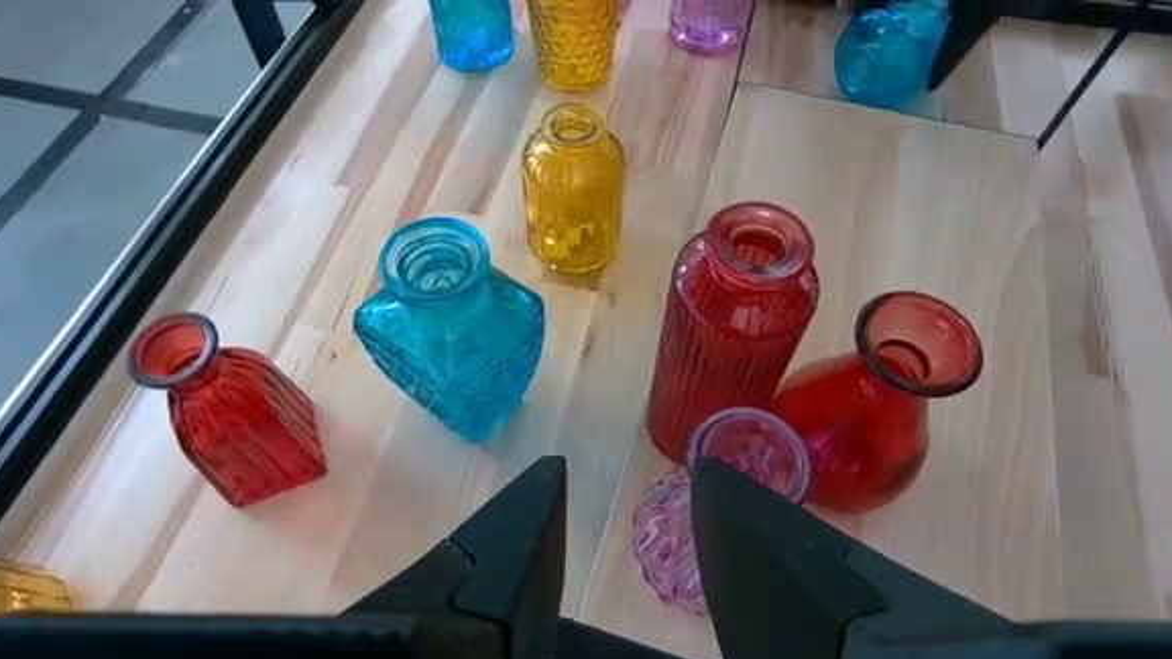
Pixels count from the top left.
**Question:** For a two-finger grasp, how wide is the slim red vase at (245, 428) in centimeters? Reply in plain English.
**Answer:** Somewhere near 5.4 cm.

**Question:** Where along the depth axis is the slim red vase at (245, 428), counting from the camera in centimeters? Reply in plain English.
**Answer:** I'd estimate 30.5 cm.

